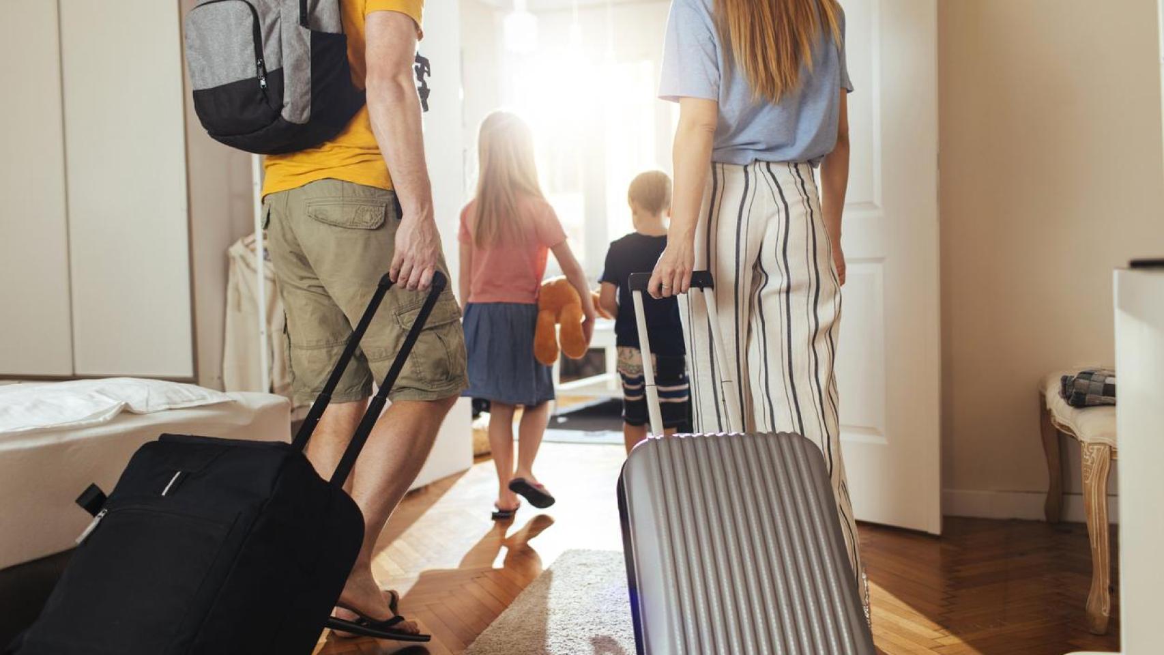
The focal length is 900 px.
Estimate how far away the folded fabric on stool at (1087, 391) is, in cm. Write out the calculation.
Opposite edges: (1059, 389), (1115, 389)
Physical size parallel to the image plane ≈ 13.4 cm
Size in pixels = 1115 - 1059 = 56 px
Depth = focal length × physical size / size in pixels = 900 × 13.4 / 56 = 215.4 cm
